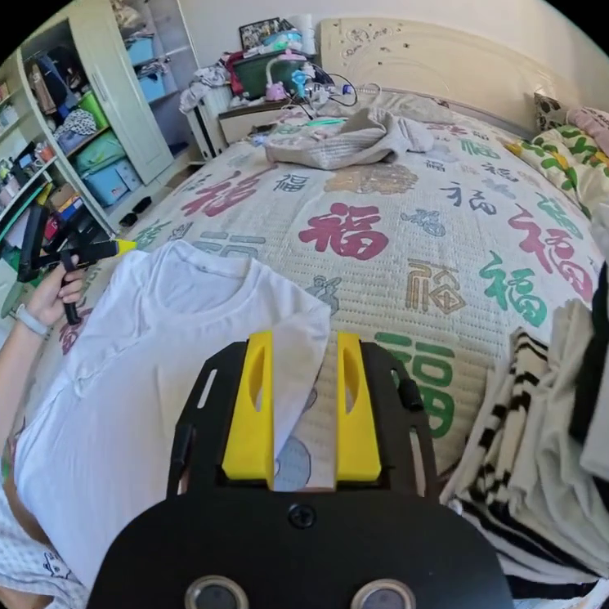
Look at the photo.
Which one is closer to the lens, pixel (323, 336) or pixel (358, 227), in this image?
pixel (323, 336)

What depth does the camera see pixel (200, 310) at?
9.7 in

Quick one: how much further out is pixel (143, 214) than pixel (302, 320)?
45.4 in

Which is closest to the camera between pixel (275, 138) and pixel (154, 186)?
pixel (275, 138)

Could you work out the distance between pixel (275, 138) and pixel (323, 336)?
25.5 in

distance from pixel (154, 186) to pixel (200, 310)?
74.6 in

